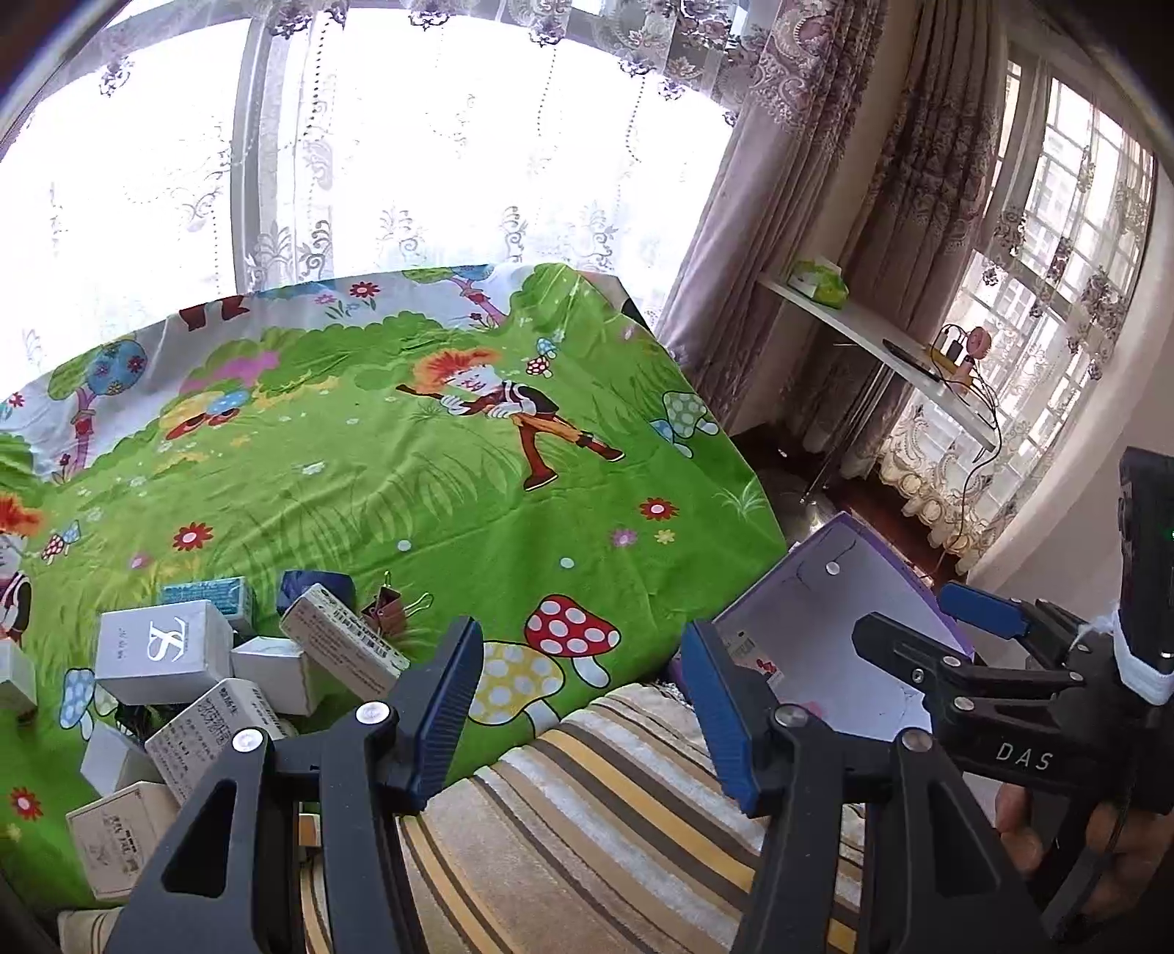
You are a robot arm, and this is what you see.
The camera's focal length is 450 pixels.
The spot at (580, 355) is one inch above the bed.
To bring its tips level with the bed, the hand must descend six inches.
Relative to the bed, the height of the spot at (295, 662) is two inches.
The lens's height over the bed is ten inches.
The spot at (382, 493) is zero inches above the bed.
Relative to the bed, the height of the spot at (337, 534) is zero inches.
